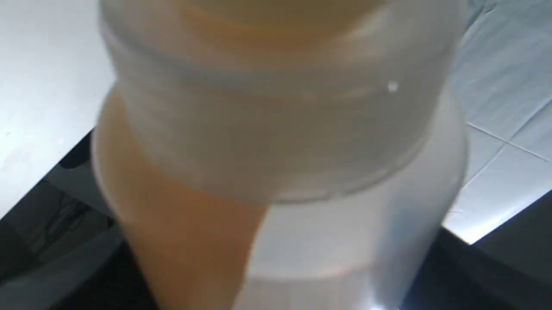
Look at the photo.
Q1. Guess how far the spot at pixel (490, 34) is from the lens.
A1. Approximately 1024 millimetres.

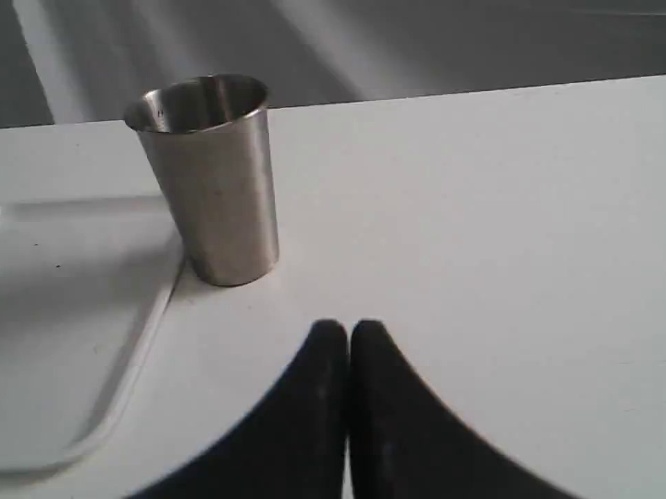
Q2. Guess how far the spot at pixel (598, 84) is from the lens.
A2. Approximately 631 millimetres.

